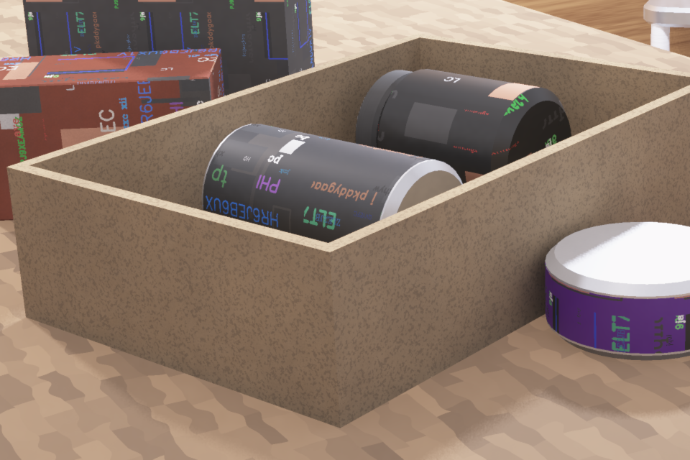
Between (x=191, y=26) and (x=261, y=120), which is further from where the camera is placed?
(x=191, y=26)

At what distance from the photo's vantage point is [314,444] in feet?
2.134

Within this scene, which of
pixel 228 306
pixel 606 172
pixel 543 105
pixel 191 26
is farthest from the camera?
pixel 191 26

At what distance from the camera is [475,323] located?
720 mm

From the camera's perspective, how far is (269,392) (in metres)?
0.685

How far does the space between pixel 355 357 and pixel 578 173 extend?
0.162 m

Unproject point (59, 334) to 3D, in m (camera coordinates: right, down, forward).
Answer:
(-0.132, 0.048, 0.768)

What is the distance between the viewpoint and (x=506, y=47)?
0.930 m

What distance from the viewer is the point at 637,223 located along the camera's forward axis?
0.765 metres

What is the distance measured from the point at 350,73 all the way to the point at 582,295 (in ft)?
0.865

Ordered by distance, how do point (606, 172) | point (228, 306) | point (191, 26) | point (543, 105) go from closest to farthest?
point (228, 306) → point (606, 172) → point (543, 105) → point (191, 26)

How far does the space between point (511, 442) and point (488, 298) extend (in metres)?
0.096

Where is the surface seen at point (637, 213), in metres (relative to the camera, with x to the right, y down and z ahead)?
(0.142, -0.008, 0.806)

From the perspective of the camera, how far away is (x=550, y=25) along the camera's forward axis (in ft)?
4.267

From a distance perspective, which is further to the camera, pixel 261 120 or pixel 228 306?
pixel 261 120

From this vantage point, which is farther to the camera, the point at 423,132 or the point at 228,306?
the point at 423,132

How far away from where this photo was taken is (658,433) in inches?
25.34

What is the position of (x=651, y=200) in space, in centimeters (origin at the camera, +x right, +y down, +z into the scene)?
(15.0, -1.4, 81.4)

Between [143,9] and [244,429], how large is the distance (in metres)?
0.392

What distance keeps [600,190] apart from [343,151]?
4.78 inches

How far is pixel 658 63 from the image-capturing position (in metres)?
1.173

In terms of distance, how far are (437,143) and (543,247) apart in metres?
0.131

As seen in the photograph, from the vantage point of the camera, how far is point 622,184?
79.0 cm
